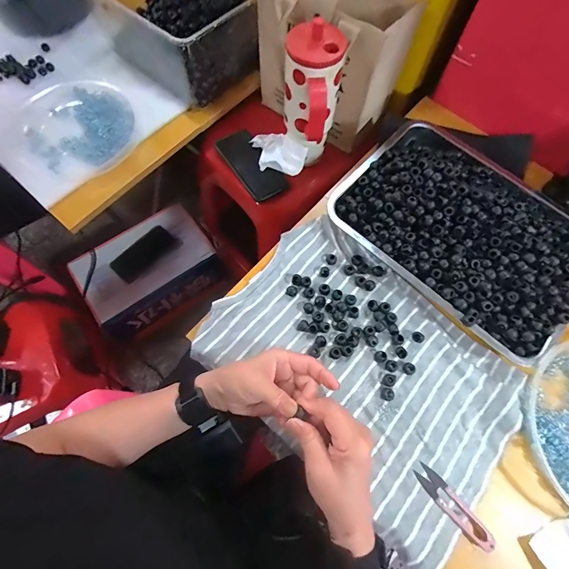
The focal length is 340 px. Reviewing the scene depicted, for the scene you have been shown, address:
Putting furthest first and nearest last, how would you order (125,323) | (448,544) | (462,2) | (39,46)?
1. (125,323)
2. (39,46)
3. (462,2)
4. (448,544)

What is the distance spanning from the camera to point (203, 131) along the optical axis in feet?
2.159

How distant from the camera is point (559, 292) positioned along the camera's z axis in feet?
1.403

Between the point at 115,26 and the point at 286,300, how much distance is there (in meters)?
0.629

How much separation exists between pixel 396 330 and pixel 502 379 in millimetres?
145

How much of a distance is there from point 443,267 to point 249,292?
10.35 inches

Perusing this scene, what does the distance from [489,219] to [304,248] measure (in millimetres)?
252

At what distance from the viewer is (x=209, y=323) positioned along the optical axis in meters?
0.454

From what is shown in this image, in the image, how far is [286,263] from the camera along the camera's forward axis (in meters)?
0.494

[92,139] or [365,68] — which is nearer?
[365,68]

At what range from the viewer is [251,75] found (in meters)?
0.662

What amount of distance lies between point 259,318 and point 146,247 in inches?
22.04

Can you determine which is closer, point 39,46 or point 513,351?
point 513,351

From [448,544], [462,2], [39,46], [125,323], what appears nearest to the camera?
[448,544]

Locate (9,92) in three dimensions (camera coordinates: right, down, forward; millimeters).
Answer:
(-513, -358, 625)

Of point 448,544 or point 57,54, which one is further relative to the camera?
point 57,54

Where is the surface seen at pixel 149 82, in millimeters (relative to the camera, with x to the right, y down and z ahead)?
(-273, -410, 679)

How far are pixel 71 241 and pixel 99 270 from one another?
27.6 centimetres

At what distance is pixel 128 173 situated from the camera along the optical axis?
585 millimetres

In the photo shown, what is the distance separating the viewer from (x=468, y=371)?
43.6cm

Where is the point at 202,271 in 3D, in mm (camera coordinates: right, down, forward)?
(-218, -34, 892)

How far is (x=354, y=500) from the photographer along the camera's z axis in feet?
1.018

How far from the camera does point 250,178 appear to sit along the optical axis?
66.0 cm
